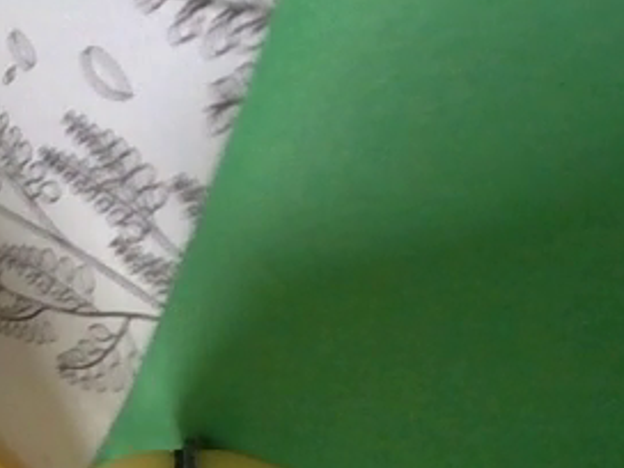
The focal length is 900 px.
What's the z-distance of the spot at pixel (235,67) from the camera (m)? approx. 0.076 m
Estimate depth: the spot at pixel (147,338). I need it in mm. approx. 95 mm
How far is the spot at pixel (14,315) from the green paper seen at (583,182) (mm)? approx. 75 mm
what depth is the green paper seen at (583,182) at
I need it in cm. approx. 5.9 cm
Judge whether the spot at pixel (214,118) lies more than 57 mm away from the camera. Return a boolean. true
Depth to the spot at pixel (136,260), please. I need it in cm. approx. 9.2 cm
